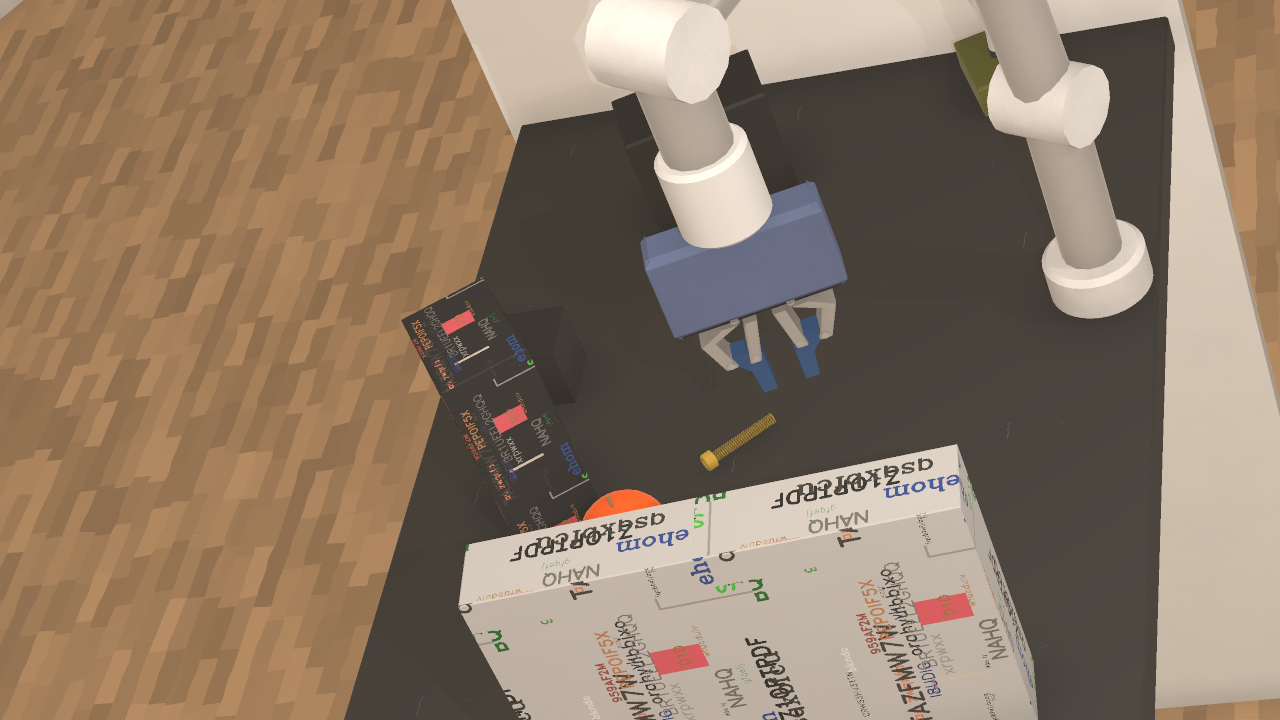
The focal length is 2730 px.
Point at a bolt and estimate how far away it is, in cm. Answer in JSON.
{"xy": [735, 442], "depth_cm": 183.7}
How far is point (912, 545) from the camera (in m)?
1.493
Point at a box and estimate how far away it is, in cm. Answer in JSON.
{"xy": [501, 409], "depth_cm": 175.1}
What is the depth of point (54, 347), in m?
3.638
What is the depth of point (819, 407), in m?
1.849
